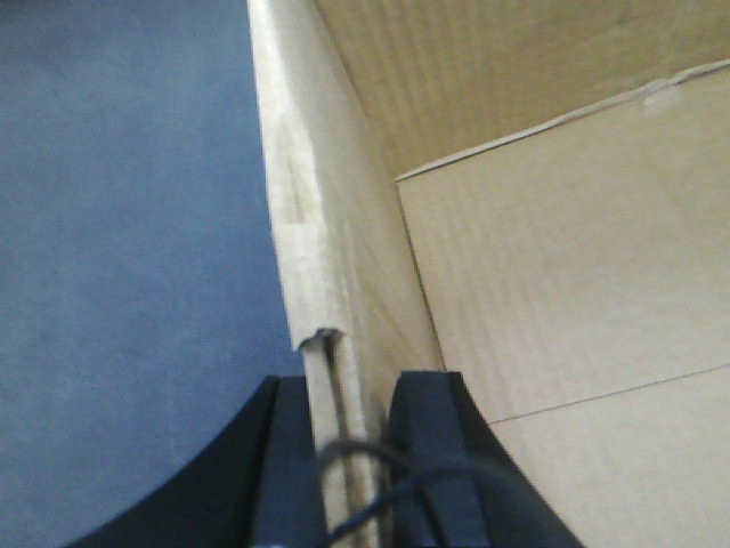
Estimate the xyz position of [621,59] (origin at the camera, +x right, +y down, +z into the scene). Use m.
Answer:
(0.137, -0.096, 0.289)

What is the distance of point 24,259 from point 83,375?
0.519 ft

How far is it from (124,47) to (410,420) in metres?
0.652

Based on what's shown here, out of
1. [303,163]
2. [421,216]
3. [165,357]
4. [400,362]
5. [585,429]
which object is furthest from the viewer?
[165,357]

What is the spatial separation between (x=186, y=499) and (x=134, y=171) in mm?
572

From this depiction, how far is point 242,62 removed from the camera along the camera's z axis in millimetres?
634

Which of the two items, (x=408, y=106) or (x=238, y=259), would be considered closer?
(x=408, y=106)

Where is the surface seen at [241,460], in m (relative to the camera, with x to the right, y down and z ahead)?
(-0.016, 0.030, 0.081)

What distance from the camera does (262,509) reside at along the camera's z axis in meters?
0.077

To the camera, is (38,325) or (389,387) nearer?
(389,387)

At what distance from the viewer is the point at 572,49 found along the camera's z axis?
0.275 metres

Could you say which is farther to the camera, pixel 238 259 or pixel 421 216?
pixel 238 259

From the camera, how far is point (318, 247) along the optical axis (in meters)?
0.098

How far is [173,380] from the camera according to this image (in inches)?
18.41

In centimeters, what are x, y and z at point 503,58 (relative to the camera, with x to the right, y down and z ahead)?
(7.2, -9.1, 27.0)

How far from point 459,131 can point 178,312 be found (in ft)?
1.011

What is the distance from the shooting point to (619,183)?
0.302 m

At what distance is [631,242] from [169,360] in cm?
36.4

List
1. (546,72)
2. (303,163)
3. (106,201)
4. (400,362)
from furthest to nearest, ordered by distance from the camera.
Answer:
(106,201), (546,72), (400,362), (303,163)

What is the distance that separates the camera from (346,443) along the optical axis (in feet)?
0.289

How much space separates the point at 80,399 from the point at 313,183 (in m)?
0.454

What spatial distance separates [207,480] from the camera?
0.251ft

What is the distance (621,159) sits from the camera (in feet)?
1.005
